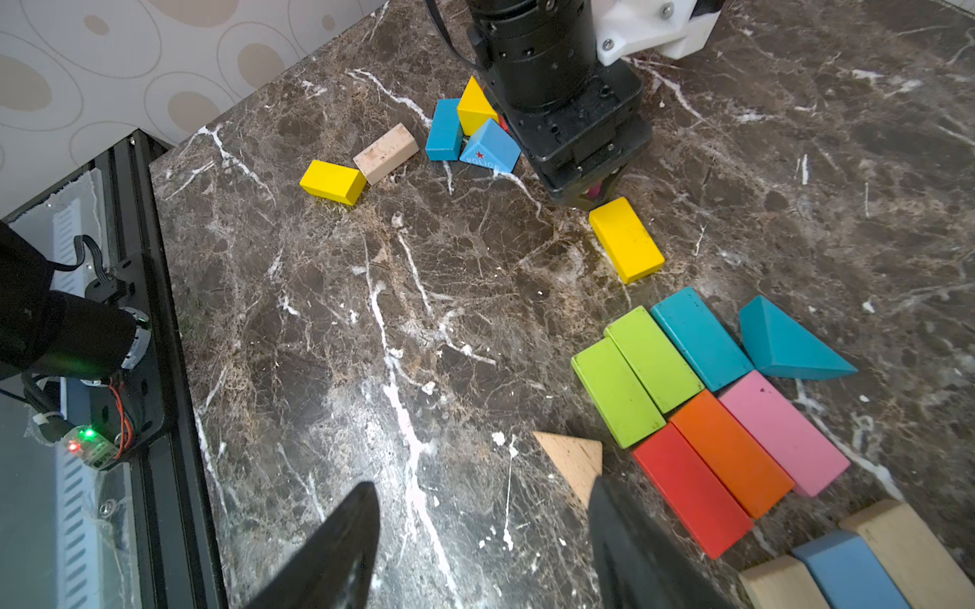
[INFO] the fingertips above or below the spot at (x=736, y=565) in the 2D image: Above.
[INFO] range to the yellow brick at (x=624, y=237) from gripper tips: 211mm.
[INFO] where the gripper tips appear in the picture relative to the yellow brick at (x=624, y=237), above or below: Below.
